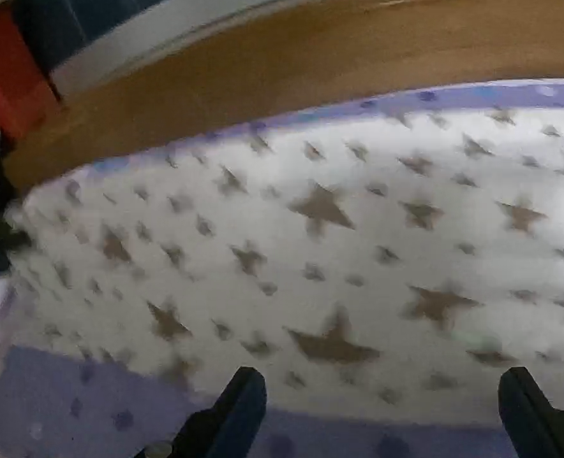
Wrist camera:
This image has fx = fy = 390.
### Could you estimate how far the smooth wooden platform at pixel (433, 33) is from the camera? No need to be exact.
24 cm.

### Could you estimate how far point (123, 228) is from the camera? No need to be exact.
28 cm.

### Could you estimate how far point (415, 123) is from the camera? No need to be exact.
23 cm.

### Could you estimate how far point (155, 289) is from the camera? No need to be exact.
22 cm.

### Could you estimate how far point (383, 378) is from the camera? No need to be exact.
13 cm.

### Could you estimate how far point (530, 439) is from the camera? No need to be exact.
7 cm.

